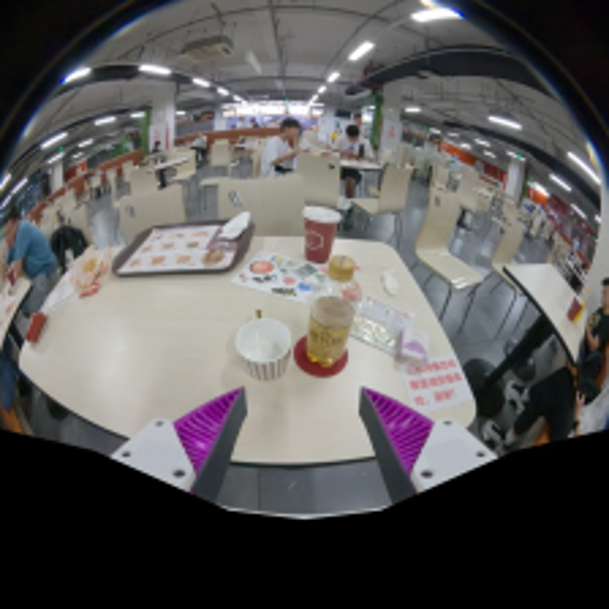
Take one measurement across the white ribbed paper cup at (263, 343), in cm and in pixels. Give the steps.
Physical size ≈ 9.0 cm
Opposite edges: (263, 319), (263, 379)
Size in pixels = 379 - 319 = 60 px
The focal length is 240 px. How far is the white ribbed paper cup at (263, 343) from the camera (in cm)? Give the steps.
Distance from the camera = focal length · physical size / size in pixels = 240 · 9.0 / 60 = 36.0 cm
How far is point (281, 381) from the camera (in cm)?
33.8
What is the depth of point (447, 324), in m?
1.57
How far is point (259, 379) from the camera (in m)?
0.33
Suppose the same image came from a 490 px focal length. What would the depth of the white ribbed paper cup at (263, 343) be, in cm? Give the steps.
Distance from the camera = focal length · physical size / size in pixels = 490 · 9.0 / 60 = 73.5 cm
